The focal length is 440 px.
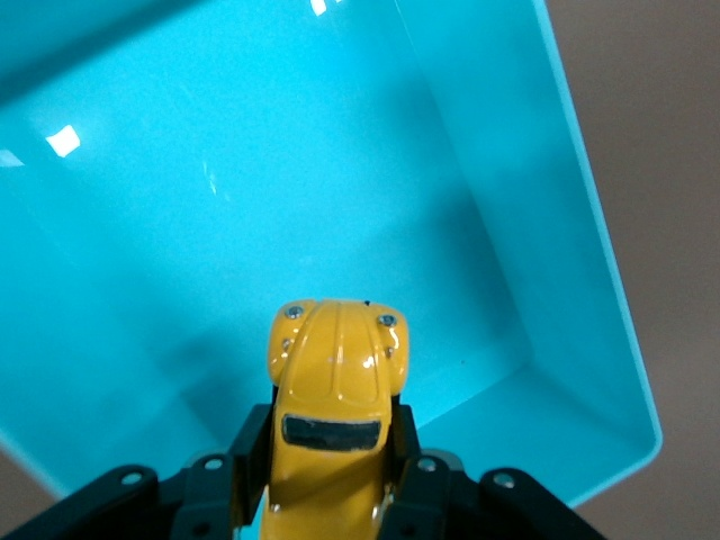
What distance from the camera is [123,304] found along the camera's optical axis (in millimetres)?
250

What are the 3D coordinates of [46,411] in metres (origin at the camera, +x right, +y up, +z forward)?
(-0.130, -0.057, 0.178)

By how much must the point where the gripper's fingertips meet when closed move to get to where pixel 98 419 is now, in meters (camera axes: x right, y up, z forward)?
(-0.113, -0.009, 0.039)

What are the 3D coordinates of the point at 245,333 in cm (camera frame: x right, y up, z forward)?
(-7.4, -3.9, 27.4)

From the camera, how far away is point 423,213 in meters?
0.280

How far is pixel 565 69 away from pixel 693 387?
30.4cm

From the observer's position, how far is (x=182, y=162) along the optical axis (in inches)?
9.37

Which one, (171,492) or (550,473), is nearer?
(171,492)

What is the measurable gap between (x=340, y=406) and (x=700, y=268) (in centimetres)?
35.3

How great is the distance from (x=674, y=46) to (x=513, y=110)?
0.166 m

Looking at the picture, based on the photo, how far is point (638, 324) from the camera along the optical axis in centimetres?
34.5

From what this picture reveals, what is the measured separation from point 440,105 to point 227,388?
0.221m

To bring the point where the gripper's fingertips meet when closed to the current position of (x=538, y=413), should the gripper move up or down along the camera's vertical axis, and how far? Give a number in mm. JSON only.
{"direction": "down", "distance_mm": 39}

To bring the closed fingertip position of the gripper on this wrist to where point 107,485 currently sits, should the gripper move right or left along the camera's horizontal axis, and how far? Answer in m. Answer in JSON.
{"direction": "left", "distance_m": 0.051}

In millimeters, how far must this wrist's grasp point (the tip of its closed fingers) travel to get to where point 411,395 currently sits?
165

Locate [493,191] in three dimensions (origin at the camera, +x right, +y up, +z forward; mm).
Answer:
(78, 48, 261)

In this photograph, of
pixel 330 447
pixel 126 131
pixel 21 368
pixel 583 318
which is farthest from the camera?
pixel 583 318

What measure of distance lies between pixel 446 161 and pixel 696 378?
31.1 cm

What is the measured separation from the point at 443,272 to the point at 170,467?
7.87 inches

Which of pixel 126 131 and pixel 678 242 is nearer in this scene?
pixel 126 131

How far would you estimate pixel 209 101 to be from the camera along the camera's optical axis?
23.3 cm

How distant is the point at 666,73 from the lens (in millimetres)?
287

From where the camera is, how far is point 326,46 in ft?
0.783

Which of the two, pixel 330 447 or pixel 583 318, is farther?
pixel 583 318

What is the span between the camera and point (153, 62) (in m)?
0.221

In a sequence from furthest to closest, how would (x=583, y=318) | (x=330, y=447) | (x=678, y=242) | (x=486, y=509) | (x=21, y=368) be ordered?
1. (x=678, y=242)
2. (x=583, y=318)
3. (x=21, y=368)
4. (x=330, y=447)
5. (x=486, y=509)

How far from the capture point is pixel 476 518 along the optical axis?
10.3 cm
